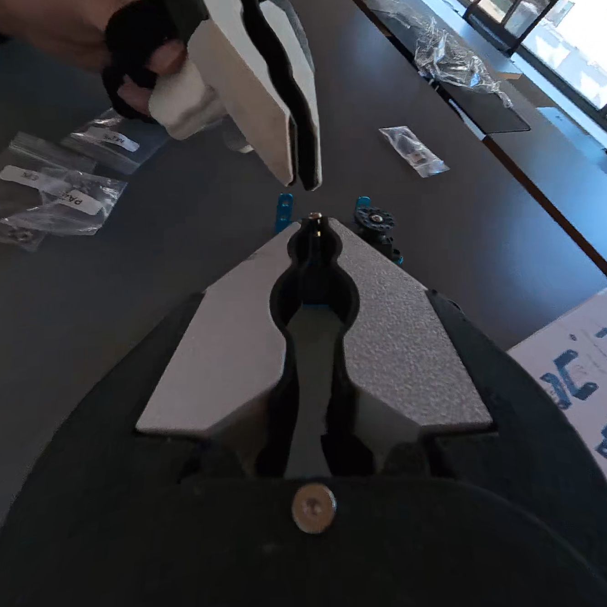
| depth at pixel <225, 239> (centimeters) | 21.0 |
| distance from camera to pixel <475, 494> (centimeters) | 5.5 |
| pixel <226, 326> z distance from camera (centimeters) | 8.8 |
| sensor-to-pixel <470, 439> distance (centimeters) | 6.5 |
